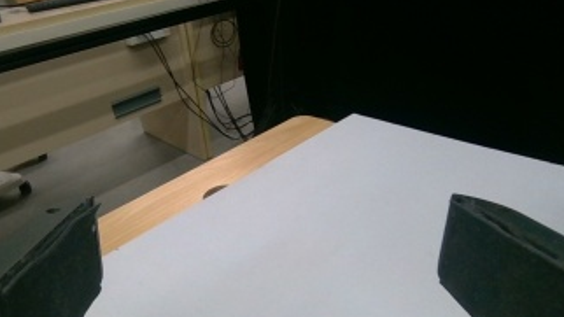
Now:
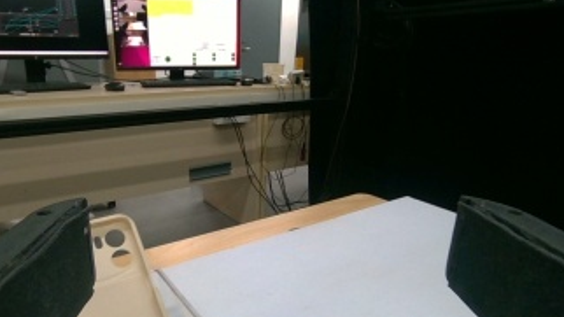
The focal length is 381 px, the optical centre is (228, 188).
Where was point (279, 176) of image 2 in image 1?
[218, 92]
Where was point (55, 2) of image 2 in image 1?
out of view
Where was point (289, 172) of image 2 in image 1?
[229, 86]
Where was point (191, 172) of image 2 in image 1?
[115, 108]
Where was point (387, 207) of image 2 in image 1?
[334, 133]
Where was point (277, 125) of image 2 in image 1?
[205, 33]
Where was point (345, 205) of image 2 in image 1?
[280, 138]
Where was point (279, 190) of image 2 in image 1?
[221, 107]
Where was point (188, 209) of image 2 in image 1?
[128, 145]
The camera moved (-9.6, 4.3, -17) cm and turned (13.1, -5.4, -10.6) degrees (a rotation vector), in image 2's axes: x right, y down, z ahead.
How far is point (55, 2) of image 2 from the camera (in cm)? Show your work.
Match in image 1: out of view, so can't triangulate
Depth ≈ 156.3 cm
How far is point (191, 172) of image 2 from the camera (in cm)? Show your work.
Match in image 1: (115, 108)
Lens distortion: small
Without the rotation = (115, 108) rotated by (-13.1, 5.4, 10.6) degrees = (163, 181)
Disparity in x = 163 - 191 = -28 px
Pixels from centre = 163 - 228 = -65 px
Depth = (focal length · move right - pixels from centre · move ahead) / disparity = (381 · (-9.6) - (-65) · (-17)) / (-28) = (-3657.6 - 1105) / (-28) = -4762.6 / (-28) = 170.1 cm
